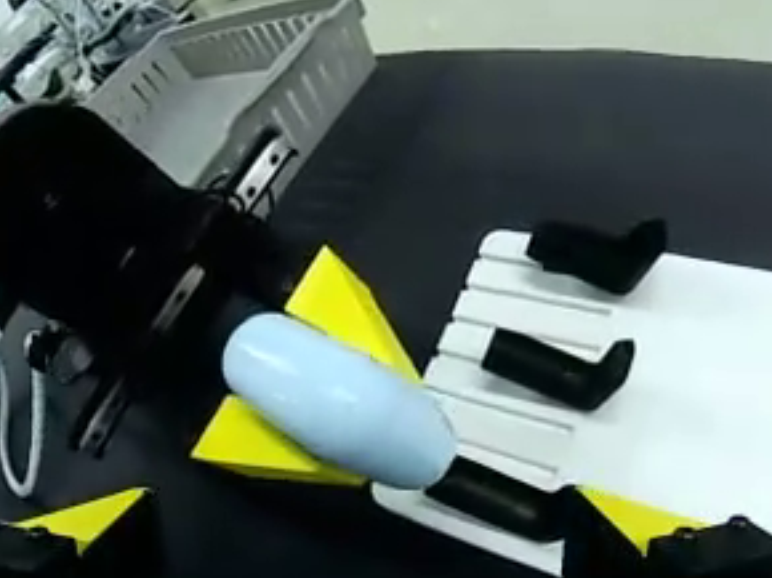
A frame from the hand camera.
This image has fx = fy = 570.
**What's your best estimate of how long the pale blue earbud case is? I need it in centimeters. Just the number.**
5.4

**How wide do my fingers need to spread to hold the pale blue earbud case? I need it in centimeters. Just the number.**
2.3

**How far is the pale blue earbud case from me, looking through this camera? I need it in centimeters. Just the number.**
10.7

